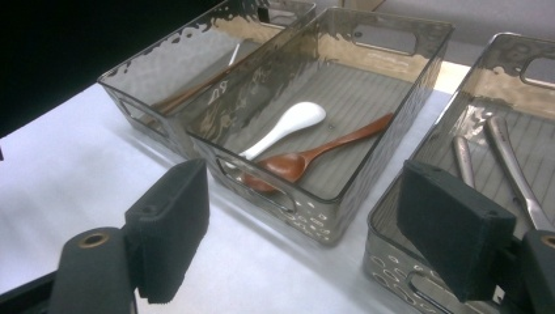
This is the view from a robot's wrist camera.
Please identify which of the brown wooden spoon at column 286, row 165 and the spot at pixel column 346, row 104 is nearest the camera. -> The brown wooden spoon at column 286, row 165.
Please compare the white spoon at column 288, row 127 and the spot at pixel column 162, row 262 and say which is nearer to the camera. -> The spot at pixel column 162, row 262 is closer.
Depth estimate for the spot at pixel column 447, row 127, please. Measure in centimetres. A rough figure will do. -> Around 26 centimeters.
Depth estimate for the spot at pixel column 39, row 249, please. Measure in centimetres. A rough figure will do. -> Its depth is about 28 centimeters.
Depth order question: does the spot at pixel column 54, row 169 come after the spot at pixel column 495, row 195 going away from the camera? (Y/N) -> Y
